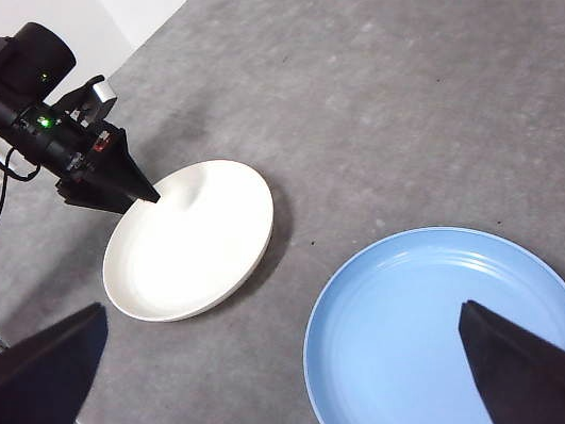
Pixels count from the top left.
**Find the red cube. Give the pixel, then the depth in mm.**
I don't see a red cube.

**Where along the depth axis is the spot at 557,291, counting from the camera? Reply in plain English.**
Approximately 343 mm.

**How far does the camera sit from the white plate? Reply in plain English.**
517 mm or so.

**blue plate visible? Write 1 for yes and 0 for no.**
1

**Depth estimate for the spot at 304,9, please. Reply in plain English.**
It's roughly 719 mm from the lens.

